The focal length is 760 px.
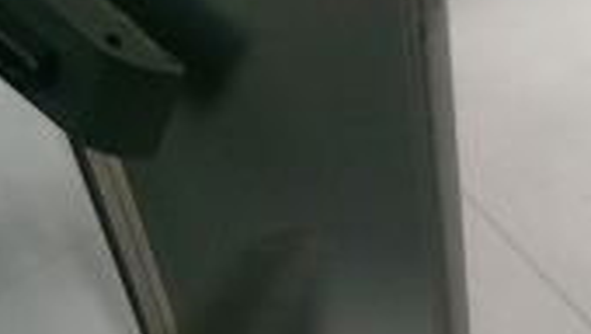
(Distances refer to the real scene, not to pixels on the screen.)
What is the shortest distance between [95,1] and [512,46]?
0.640ft

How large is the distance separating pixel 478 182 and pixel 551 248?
38 mm

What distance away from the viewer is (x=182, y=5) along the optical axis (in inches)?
5.34

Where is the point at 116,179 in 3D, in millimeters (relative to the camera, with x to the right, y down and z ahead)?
(-37, 3, 173)

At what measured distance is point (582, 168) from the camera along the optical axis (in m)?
0.244

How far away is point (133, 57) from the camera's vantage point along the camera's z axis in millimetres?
132

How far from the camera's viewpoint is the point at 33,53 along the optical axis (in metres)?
0.138

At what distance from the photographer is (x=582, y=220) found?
231 millimetres

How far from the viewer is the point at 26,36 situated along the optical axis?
0.138 meters

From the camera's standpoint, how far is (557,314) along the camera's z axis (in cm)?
21.3

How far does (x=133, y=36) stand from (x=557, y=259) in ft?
0.488

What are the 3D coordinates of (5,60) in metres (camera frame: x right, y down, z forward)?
(-0.048, -0.017, 0.143)

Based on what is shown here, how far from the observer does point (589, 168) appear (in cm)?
24.3

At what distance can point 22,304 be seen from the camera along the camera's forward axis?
0.944 ft

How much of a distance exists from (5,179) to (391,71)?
251 mm

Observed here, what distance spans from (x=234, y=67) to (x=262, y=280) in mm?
61

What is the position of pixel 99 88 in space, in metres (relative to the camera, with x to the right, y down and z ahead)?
(-0.031, -0.012, 0.134)
